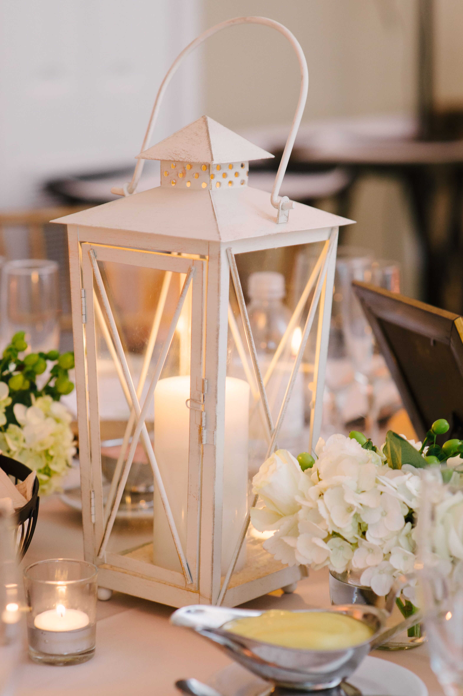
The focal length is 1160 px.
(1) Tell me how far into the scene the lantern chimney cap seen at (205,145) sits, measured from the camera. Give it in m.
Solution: About 0.890 meters
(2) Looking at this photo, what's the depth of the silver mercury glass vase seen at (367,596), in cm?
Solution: About 85.2 centimeters
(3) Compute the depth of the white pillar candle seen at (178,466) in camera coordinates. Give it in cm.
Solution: About 90.6 centimeters
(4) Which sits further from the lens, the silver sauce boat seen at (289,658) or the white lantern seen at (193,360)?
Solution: The white lantern
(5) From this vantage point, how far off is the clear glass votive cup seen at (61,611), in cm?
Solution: About 83.8 centimeters
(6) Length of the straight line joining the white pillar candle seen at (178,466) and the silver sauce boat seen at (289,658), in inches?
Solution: About 8.8 inches
